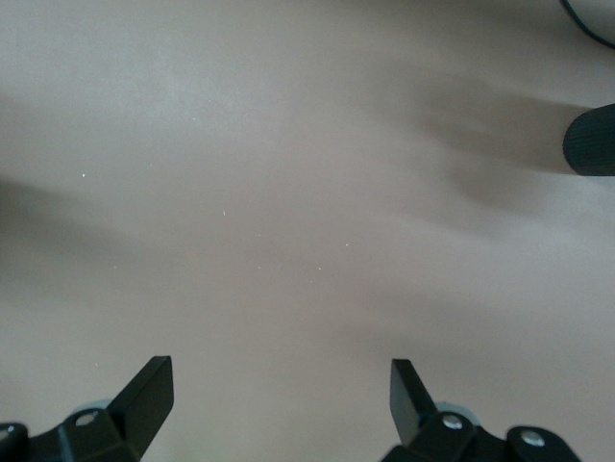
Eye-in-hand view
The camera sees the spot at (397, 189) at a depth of 21.8 inches.
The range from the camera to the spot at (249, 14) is 20.6 inches.
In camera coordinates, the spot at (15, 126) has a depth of 21.8 inches.
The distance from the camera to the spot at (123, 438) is 4.5 inches.
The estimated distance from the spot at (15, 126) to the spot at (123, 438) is 24.7 inches.
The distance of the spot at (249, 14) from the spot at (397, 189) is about 12.9 inches.
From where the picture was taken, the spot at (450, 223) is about 22.0 inches away.
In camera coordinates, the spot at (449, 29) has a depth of 20.5 inches.
